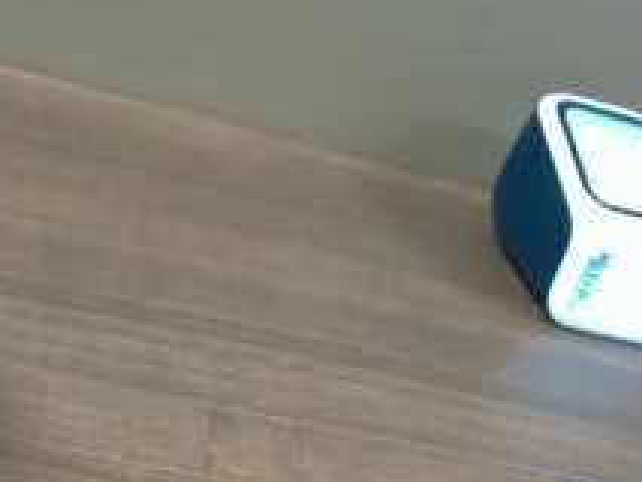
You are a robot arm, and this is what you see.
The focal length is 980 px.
(1) How far is it from the spot at pixel <324, 7> over to the spot at pixel <191, 453> in inches? Answer in a sentence.
Solution: The distance separating the spot at pixel <324, 7> and the spot at pixel <191, 453> is roughly 13.1 in.
(2) Report the depth value at the spot at pixel <251, 477>. Report lengths in inches. Answer in a sentence.
Solution: From where the picture was taken, the spot at pixel <251, 477> is about 14.8 in away.
(3) The spot at pixel <1, 25> or the spot at pixel <393, 432>: which one is farther away from the camera? Answer in a sentence.
Solution: Between the spot at pixel <1, 25> and the spot at pixel <393, 432>, the greater distance from the camera belongs to the spot at pixel <1, 25>.
(4) Is the spot at pixel <324, 7> at less than 40 in from the camera?
Solution: Yes
